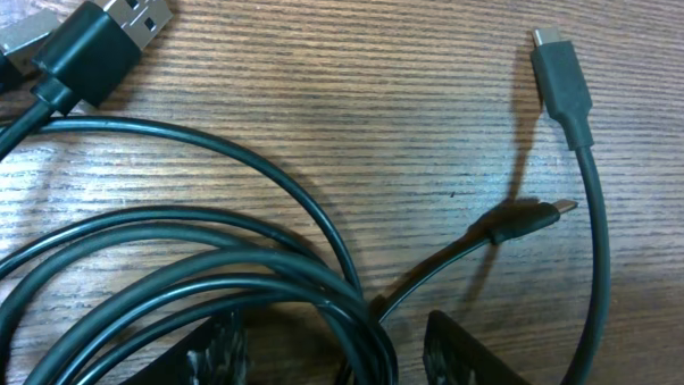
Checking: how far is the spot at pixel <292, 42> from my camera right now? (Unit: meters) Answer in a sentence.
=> The spot at pixel <292, 42> has a depth from the camera of 0.101 m.
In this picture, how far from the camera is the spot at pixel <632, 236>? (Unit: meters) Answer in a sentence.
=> Along the camera's viewing axis, the spot at pixel <632, 236> is 0.139 m out.
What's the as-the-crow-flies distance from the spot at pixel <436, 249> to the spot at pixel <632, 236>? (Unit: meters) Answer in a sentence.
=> The estimated distance from the spot at pixel <632, 236> to the spot at pixel <436, 249> is 0.084 m.
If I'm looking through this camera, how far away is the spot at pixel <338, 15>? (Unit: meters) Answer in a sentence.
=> The spot at pixel <338, 15> appears at a camera distance of 0.104 m.
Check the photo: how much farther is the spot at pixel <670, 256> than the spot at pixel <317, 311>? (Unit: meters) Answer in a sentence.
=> From the camera, the spot at pixel <670, 256> is more distant than the spot at pixel <317, 311> by 0.040 m.
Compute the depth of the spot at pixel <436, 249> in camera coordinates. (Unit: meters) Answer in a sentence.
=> The range from the camera to the spot at pixel <436, 249> is 0.116 m.
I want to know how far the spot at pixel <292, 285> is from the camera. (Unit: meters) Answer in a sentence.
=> From the viewpoint of this photo, the spot at pixel <292, 285> is 0.095 m away.
